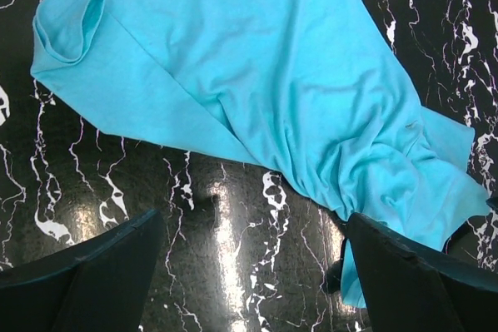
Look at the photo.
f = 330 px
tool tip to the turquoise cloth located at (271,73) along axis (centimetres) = 23.3
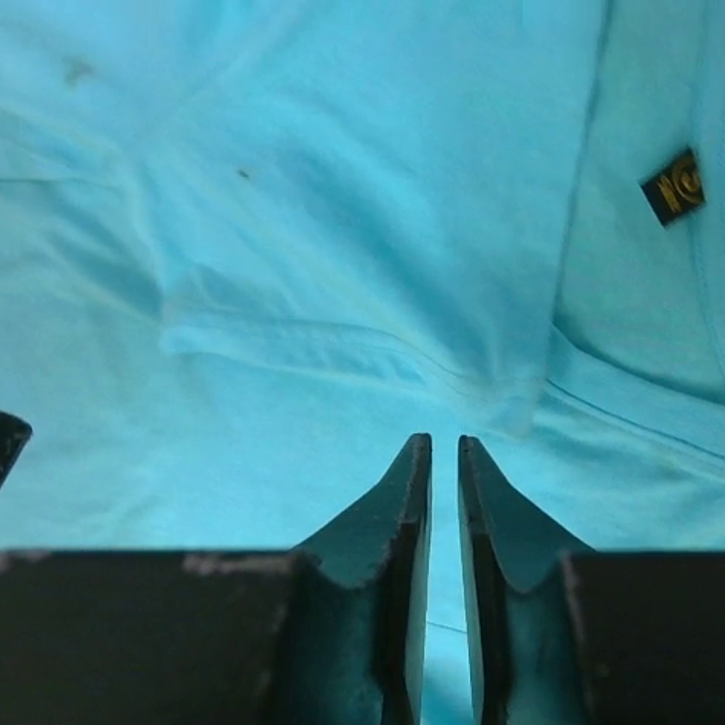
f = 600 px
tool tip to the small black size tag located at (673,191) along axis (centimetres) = 7.1
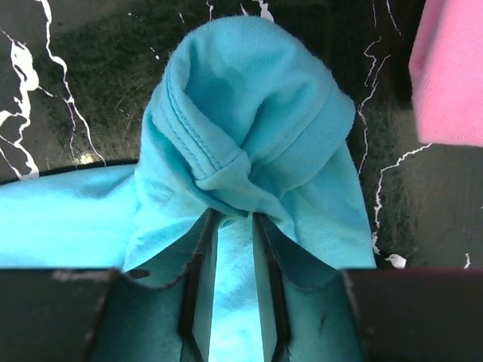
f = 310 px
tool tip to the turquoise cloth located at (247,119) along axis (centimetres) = 1.3
